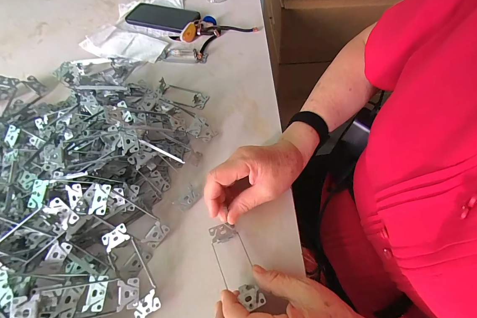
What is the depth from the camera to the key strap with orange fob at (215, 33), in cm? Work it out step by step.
Edges: (196, 58), (257, 27)
Physical size across the line of sight ≈ 15.2 cm
Size in pixels = sqrt((257 - 196)^2 + (58 - 27)^2) = 68 px
Focal length ≈ 230 px
Distance = focal length * physical size / size in pixels = 230 * 15.2 / 68 = 51.4 cm
